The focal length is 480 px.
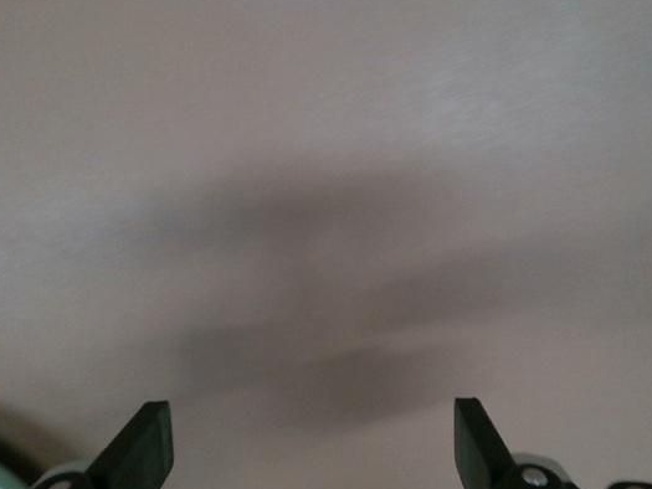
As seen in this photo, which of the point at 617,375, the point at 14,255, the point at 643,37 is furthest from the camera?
the point at 14,255

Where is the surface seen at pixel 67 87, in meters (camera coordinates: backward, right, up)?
(-0.224, -0.120, 0.073)

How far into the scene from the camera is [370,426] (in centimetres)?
23.7

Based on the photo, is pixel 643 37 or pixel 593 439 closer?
pixel 643 37

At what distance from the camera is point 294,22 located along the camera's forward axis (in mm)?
205

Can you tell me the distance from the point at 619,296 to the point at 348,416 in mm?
138

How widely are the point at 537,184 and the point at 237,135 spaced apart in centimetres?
13.4

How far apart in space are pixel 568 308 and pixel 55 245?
0.246 metres

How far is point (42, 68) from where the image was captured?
22.4 centimetres

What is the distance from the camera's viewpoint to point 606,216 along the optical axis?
203mm

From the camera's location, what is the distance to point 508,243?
211mm

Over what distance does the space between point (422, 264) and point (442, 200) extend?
0.031 m

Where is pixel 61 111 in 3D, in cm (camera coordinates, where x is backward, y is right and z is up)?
(-22.7, -12.4, 6.3)

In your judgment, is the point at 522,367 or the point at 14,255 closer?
the point at 522,367

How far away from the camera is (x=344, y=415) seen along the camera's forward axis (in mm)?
237

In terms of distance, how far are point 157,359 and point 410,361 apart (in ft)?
0.412

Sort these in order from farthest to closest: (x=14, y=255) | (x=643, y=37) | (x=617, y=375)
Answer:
(x=14, y=255) > (x=617, y=375) > (x=643, y=37)

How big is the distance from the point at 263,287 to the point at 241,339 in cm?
2.9

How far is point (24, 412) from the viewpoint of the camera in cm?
26.1

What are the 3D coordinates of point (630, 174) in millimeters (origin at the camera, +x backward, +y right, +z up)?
(-199, 131, 30)

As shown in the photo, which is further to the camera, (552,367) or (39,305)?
(39,305)

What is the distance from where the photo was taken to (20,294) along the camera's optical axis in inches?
9.77

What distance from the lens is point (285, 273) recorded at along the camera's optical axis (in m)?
0.227
